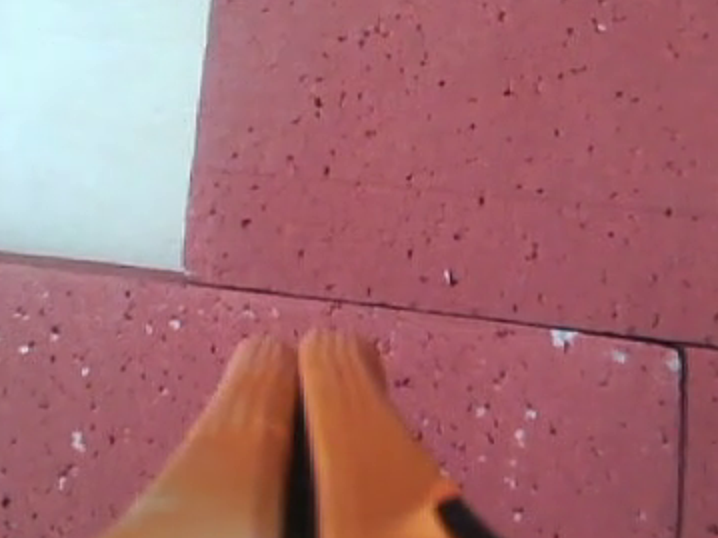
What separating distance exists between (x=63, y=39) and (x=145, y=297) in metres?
0.097

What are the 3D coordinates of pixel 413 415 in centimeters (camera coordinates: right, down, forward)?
(1.1, 3.1, 22.0)

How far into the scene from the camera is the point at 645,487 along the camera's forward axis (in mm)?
217

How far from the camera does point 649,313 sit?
0.217 m

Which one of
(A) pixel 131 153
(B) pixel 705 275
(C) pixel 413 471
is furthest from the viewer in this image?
(A) pixel 131 153

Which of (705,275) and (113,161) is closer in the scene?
(705,275)

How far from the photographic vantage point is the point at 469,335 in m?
0.219

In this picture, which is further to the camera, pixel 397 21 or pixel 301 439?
pixel 397 21

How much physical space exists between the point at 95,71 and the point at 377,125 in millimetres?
100

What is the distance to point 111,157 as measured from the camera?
275 millimetres

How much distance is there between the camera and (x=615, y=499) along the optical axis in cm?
21.7

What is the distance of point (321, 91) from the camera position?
0.222 metres

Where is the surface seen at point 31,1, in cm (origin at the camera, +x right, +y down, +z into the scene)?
(-9.6, -7.8, 27.7)

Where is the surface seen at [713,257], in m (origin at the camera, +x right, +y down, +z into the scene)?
(0.075, -0.003, 0.215)

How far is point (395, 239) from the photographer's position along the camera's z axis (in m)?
0.221

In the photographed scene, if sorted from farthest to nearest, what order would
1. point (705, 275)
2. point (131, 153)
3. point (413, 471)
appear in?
point (131, 153), point (705, 275), point (413, 471)

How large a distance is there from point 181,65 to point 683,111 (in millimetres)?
136

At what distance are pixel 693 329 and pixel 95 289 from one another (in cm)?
13.1

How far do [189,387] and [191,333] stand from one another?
0.039 feet

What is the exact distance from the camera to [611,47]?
21.6 centimetres

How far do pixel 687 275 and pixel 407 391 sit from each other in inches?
2.54

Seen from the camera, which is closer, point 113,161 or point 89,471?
point 89,471

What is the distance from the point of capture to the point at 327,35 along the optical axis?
0.221 meters
